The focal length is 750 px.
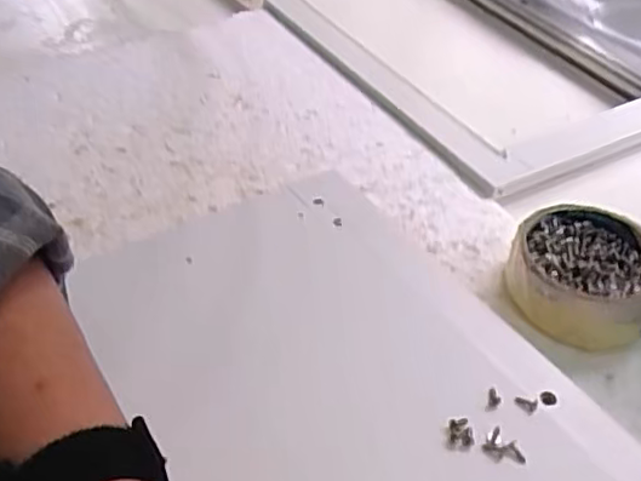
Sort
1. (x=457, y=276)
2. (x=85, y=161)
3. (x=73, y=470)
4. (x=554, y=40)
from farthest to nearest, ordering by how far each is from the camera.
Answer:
(x=554, y=40)
(x=85, y=161)
(x=457, y=276)
(x=73, y=470)

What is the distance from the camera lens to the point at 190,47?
66.0 centimetres

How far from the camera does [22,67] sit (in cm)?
62.5

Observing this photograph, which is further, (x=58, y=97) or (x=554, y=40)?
(x=554, y=40)

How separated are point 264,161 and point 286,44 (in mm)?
190

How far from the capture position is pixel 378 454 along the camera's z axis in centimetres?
42.9

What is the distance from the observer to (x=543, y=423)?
1.246ft

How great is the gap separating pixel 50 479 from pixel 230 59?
0.490 m

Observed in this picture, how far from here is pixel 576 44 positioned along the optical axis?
0.730 meters

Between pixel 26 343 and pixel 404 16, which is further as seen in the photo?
pixel 404 16

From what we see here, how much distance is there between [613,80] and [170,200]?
46.1 cm

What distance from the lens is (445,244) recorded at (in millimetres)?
489

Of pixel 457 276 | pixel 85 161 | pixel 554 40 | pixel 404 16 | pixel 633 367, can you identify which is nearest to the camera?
pixel 633 367

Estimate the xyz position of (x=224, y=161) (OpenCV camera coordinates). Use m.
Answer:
(-0.069, -0.056, 0.536)

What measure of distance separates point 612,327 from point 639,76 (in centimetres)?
38.2

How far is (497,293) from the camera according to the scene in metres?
0.457

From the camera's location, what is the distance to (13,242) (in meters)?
0.270

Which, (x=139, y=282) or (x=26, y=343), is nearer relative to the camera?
(x=26, y=343)

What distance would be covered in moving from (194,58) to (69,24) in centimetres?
15.5

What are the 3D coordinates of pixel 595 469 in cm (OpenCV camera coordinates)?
(13.7, 11.4, 37.3)

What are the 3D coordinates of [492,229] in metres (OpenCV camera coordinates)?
(0.114, -0.007, 0.498)

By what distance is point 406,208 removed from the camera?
510 millimetres

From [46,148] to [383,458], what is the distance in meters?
0.318
